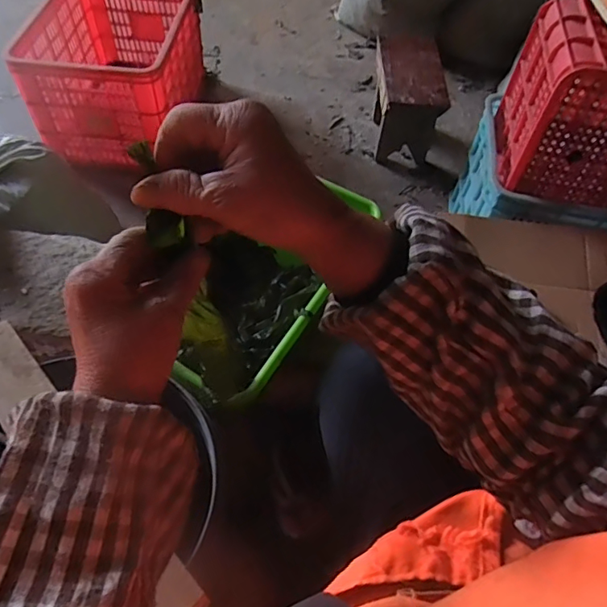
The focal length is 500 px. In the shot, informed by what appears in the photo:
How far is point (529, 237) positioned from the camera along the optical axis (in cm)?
98.9

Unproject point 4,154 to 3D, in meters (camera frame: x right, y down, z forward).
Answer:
(-0.613, -0.304, 1.026)

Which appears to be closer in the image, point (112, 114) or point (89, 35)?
point (112, 114)

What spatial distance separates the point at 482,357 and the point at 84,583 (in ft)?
0.720

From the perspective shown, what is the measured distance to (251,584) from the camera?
0.775 meters

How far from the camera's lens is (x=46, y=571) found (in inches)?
8.54

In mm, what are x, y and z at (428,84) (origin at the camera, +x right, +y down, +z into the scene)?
(333, -581, 1331)

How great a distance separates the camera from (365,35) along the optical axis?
6.411 ft

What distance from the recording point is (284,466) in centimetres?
82.4

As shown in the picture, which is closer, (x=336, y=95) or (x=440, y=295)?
(x=440, y=295)

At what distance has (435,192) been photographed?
1.464m

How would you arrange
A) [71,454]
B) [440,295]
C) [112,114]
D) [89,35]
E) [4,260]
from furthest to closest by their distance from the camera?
[89,35] > [112,114] > [4,260] > [440,295] > [71,454]

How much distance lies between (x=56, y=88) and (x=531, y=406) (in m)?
1.325

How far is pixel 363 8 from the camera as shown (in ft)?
6.131

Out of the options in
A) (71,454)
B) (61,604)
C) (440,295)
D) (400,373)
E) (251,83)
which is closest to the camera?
(61,604)

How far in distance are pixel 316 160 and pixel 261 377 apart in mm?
1049

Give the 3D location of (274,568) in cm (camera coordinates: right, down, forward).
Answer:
(-4.6, 41.7, 78.8)

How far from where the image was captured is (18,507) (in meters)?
0.223

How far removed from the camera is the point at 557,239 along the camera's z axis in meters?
0.970

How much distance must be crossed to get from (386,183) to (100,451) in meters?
1.342

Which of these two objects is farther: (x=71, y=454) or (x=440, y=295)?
(x=440, y=295)

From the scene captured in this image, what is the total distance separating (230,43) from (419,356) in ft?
6.455

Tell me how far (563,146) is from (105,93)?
1.150m
